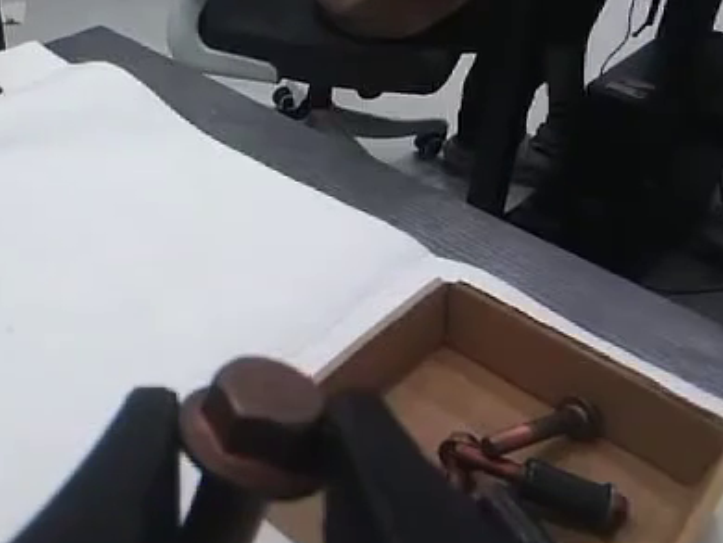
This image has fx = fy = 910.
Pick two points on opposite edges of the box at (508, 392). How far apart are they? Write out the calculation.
True size ≈ 15.5 cm
Edge pixels: (400, 309), (697, 537)
Size in pixels = √((697 − 400)² + (537 − 309)²) = 374 px
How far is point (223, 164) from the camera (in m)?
0.622
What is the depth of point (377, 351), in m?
0.432
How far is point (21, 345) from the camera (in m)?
0.469
